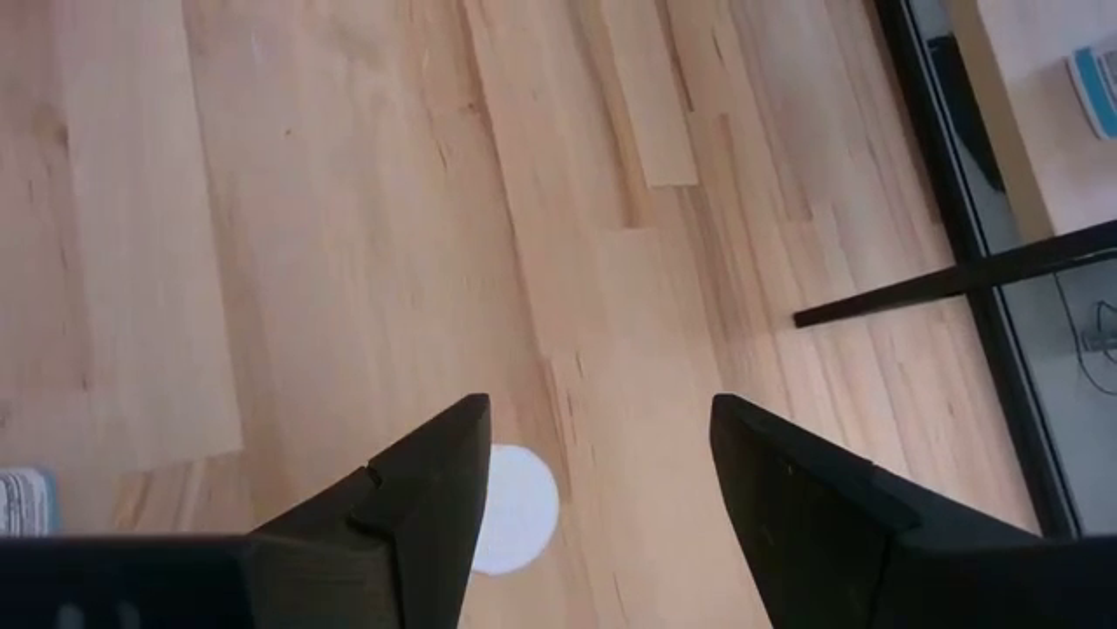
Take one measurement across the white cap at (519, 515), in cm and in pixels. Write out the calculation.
True span: about 4.3 cm
Edges: (511, 571), (530, 449)
Apparent span = sqrt((530 - 511)^2 + (571 - 449)^2) = 123 px
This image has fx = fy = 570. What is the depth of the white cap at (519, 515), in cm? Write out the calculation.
Distance from the camera = focal length * true span / apparent span = 570 * 4.3 / 123 = 19.9 cm
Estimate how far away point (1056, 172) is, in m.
0.257
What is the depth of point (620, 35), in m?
0.362
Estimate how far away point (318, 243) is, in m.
0.259
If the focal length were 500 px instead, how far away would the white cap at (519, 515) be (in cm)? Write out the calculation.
Distance from the camera = focal length * true span / apparent span = 500 * 4.3 / 123 = 17.5 cm
